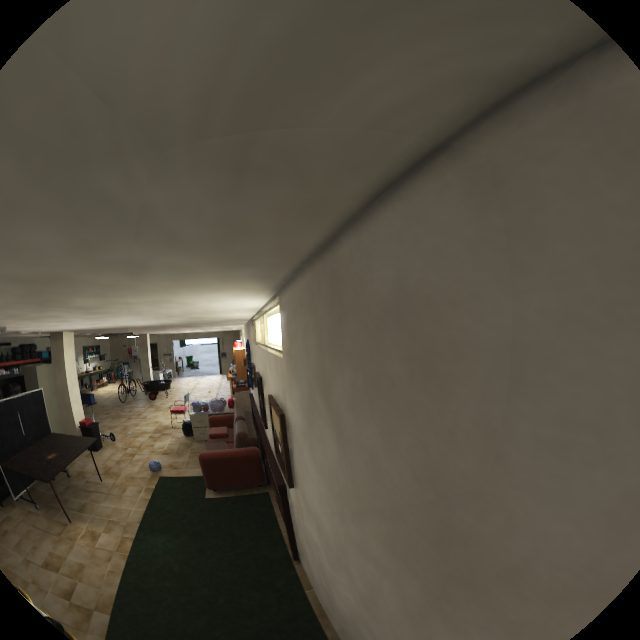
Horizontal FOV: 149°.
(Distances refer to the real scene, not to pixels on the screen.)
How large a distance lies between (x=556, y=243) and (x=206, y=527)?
11.409 feet

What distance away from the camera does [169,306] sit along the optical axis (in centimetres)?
148.9

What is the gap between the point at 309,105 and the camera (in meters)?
0.176

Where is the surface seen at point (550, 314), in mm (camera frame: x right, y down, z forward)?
(199, -5, 144)

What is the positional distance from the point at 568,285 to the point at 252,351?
3700 mm

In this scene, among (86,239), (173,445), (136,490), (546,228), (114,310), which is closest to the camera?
(546,228)

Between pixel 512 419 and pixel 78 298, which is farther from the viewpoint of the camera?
pixel 78 298

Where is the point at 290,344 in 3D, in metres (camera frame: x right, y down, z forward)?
(-0.130, 0.108, 1.069)

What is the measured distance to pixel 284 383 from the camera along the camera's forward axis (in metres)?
1.269

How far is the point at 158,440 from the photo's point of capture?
4.207 meters

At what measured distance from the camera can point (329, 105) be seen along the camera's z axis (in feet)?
0.582

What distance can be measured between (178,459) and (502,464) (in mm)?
5062

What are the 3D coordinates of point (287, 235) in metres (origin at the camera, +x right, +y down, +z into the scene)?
(-0.075, -0.195, 0.538)

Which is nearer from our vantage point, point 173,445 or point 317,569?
point 317,569

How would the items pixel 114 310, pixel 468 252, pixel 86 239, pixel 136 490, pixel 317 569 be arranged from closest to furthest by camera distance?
pixel 468 252 → pixel 86 239 → pixel 317 569 → pixel 114 310 → pixel 136 490

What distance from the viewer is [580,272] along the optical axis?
0.113m

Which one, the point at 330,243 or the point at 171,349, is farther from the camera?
the point at 171,349

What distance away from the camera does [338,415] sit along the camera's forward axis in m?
0.599

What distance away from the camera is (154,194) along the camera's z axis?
11.01 inches

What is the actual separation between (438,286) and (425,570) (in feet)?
1.616

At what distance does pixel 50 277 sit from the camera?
44.8cm

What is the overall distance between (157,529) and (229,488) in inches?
49.79

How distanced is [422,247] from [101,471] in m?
5.308
